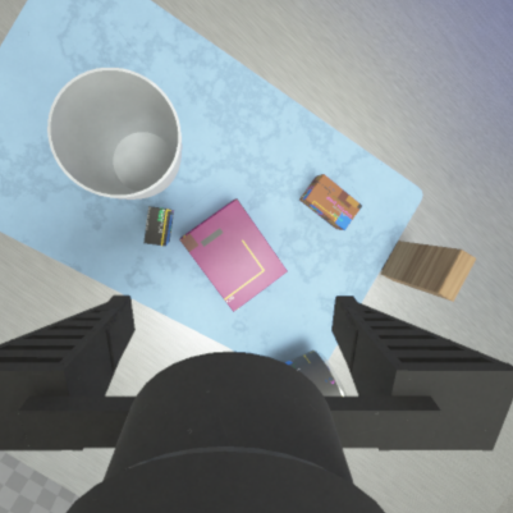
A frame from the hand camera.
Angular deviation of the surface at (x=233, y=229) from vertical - 90°
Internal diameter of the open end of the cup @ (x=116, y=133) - 7.8 centimeters
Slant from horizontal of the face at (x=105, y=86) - 89°
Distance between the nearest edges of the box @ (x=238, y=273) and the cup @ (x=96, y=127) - 4.6 centimeters
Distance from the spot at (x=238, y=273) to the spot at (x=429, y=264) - 18.7 centimeters
